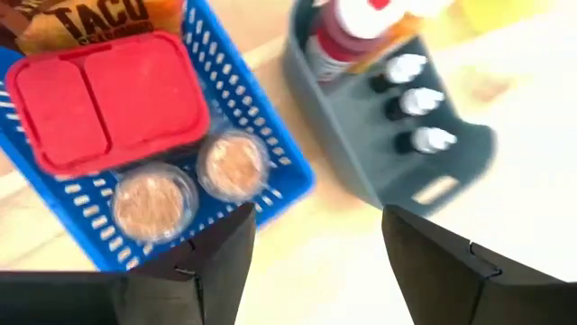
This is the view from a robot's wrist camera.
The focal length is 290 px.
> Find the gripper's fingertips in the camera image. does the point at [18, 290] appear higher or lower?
In the camera image, the point at [18, 290] appears lower than the gripper's fingertips.
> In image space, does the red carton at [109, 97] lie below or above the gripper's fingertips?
The red carton at [109, 97] appears above the gripper's fingertips in the photo.
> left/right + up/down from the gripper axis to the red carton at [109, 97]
It's 3.2 inches to the left and 1.6 inches up in the gripper's frame.
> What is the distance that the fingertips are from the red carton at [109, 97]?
Estimated at 3.7 inches.
